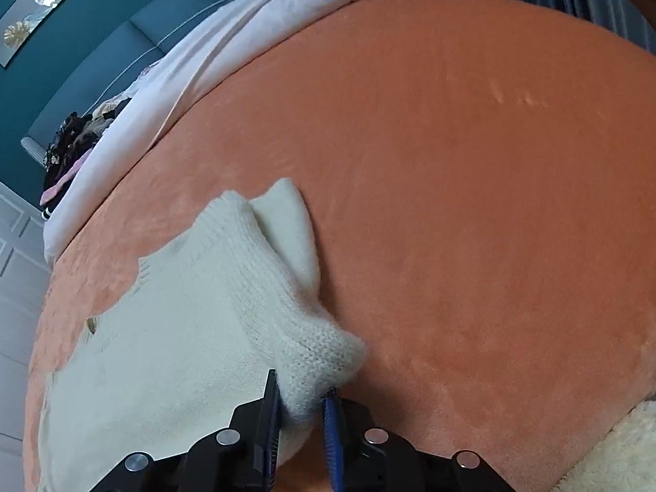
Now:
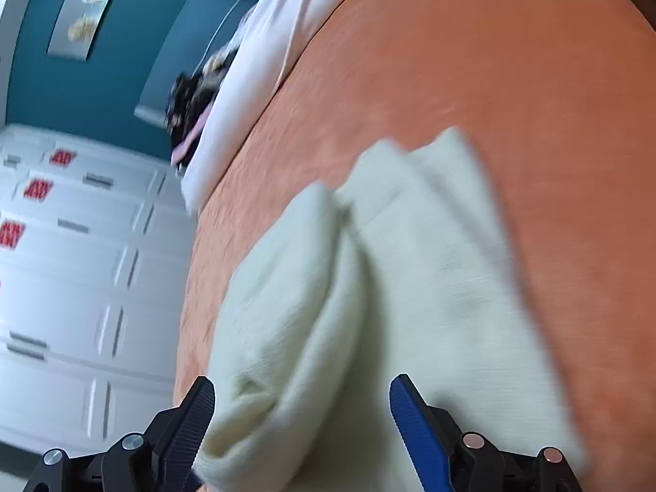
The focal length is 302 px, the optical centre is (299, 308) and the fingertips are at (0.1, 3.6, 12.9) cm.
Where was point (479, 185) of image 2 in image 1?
[296, 220]
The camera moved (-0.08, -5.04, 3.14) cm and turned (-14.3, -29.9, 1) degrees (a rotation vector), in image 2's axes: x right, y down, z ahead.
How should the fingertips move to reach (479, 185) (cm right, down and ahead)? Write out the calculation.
Match in image 1: (296, 220)
Lens distortion: too large to triangulate
Estimated depth ≈ 14.3 cm
Right of the camera ≈ 10.5 cm
Down from the camera ≈ -7.2 cm
Offset = (right, down, depth) − fingertips = (10.5, -7.2, 14.3) − (0.1, 3.6, 12.9) = (10.4, -10.8, 1.4) cm
Between the fingers? no
